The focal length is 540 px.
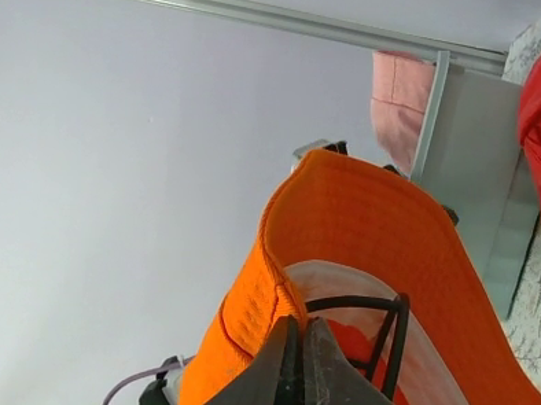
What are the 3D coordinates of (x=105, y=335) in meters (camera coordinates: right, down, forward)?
(-0.323, 0.262, 1.053)

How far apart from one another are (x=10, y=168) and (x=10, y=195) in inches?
2.08

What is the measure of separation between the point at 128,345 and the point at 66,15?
0.624 meters

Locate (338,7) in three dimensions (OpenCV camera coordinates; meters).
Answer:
(0.110, -0.310, 0.885)

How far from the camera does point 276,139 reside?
98.8cm

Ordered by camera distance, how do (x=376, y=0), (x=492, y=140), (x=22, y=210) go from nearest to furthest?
1. (x=492, y=140)
2. (x=376, y=0)
3. (x=22, y=210)

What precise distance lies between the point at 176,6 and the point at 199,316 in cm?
56.5

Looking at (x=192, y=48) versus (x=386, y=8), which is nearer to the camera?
(x=386, y=8)

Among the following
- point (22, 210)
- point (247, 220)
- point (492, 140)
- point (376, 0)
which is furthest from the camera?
point (22, 210)

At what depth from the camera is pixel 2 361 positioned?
1096 millimetres

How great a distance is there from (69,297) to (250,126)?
48.7cm

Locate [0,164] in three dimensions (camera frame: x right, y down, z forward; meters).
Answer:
(-0.520, -0.071, 1.079)

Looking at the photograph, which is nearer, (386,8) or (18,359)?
(386,8)

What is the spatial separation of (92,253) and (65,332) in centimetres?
17.3

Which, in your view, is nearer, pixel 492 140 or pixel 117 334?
pixel 492 140

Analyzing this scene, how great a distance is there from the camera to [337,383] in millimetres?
91

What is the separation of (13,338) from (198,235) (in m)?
0.445

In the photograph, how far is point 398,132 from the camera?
55.7 cm

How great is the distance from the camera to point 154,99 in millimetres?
1020

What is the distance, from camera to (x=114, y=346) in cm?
105.0

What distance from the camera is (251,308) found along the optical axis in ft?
0.524

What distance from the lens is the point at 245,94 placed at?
0.994 meters

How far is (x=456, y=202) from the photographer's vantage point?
548 millimetres
